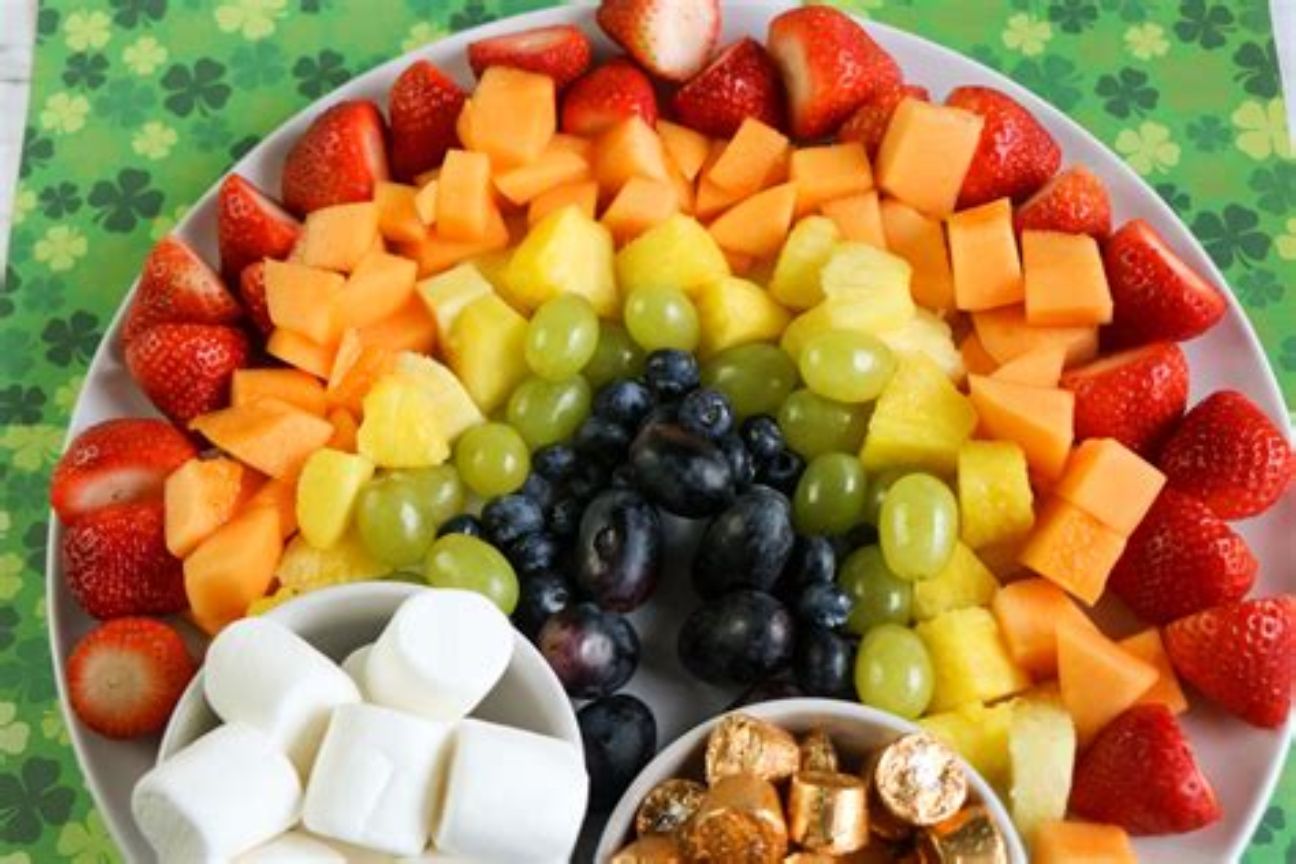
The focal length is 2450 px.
what is distance of the red strawberry at (1144, 777) to the camera It's about 0.582 m away.
What's the distance from my viewpoint to the cantaloupe cube at (266, 436)? That's 0.624 m.
Tell me the distance from the camera to the small white bowl at (362, 627). Estimated at 0.581 m.
Need depth of the pineapple chunk at (917, 419) from the camera. 0.623 m, roughly.
What is the direct line distance between the white marshmallow at (274, 684) and the red strawberry at (1144, 777)? My estimate is 0.206 m.
Kindly provide the distance between the small white bowl at (362, 627) and the orange melon chunk at (1097, 679). Straight line: 0.178 m.
